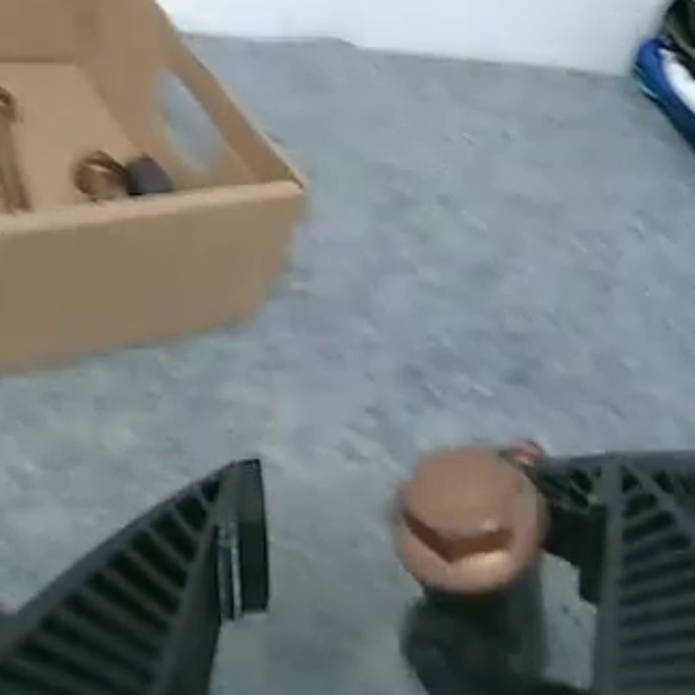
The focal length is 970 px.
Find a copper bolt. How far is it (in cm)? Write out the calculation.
Position in the image: (466, 515)
Opposite edges: (393, 524), (547, 516)
Span in the image = √((547 - 393)² + (524 - 516)²) = 154 px
True span ≈ 2.1 cm
Distance = focal length × true span / span in the image = 970 × 2.1 / 154 = 13.2 cm
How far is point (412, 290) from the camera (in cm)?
44.5
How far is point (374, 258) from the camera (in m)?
0.45
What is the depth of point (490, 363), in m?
0.43
